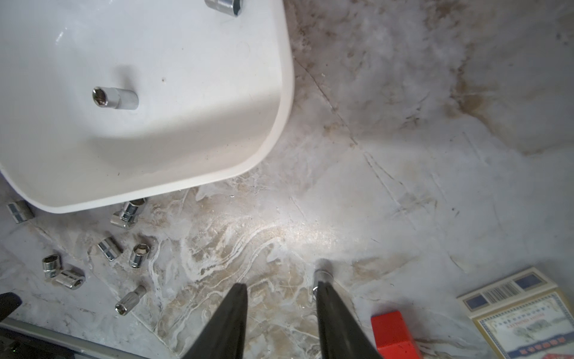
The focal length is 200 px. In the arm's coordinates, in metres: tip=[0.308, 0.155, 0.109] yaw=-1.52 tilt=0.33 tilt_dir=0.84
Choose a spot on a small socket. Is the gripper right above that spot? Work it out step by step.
Small socket: at (323, 274)
Where the gripper would land: (308, 213)
Offset right in the image ≈ 0.016 m
Offset up in the image ≈ -0.058 m
Image right, in the arm's axes = (cos(yaw), sin(yaw)) = (cos(-1.52), sin(-1.52)) = (0.051, -0.999)
Image up, in the arm's axes = (-sin(yaw), cos(yaw)) = (0.999, 0.051)
Move = offset right × image right + offset up × image up = 0.016 × (0.051, -0.999) + (-0.058) × (0.999, 0.051) = (-0.057, -0.019) m
New position = tip + move = (0.308, 0.155) + (-0.057, -0.019) = (0.251, 0.136) m
Distance to move = √((-0.057)² + (-0.019)²) = 0.060 m
Lined up (within 0.02 m)? 0.060 ≥ 0.02, so no
